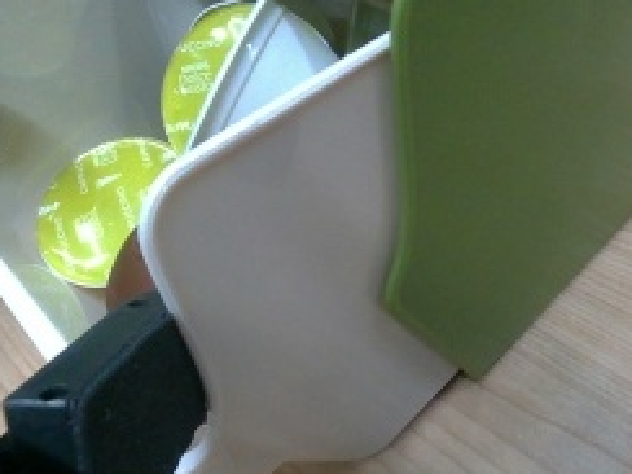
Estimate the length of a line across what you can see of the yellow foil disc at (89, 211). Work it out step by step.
Actual size: about 4.7 cm
Endpoints: (57, 271), (129, 140)
Size in pixels = sqrt((129 - 57)^2 + (271 - 140)^2) = 149 px
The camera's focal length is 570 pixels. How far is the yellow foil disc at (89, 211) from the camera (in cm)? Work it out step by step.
Distance from the camera = focal length * actual size / size in pixels = 570 * 4.7 / 149 = 18.0 cm
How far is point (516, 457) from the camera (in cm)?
16.0
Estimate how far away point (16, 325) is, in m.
0.230
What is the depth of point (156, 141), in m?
0.179
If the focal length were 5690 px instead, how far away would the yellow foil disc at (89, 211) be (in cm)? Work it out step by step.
Distance from the camera = focal length * actual size / size in pixels = 5690 * 4.7 / 149 = 179.5 cm
